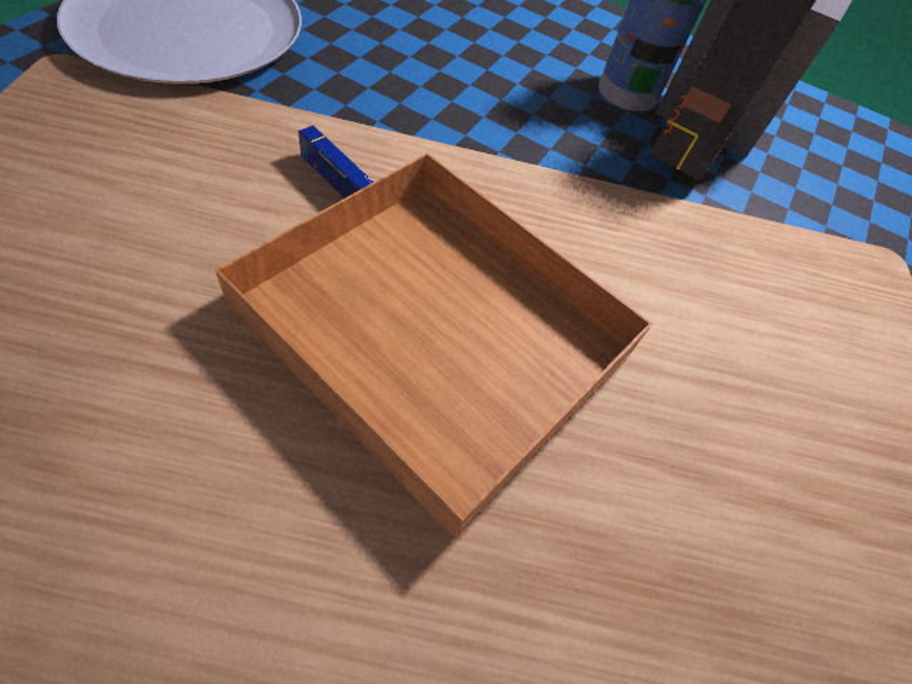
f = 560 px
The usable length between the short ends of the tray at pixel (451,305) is 0.174 metres.
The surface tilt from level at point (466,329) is 0°.
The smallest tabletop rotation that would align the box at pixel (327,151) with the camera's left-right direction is 48°.
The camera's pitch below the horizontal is 56°.
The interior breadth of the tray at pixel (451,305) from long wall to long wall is 0.151 metres.
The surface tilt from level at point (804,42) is 90°.
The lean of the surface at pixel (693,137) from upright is 22°.
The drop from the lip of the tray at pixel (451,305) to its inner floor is 0.027 metres.
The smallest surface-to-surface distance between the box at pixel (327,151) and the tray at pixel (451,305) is 0.005 metres.
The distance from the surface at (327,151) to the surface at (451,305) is 0.132 metres.
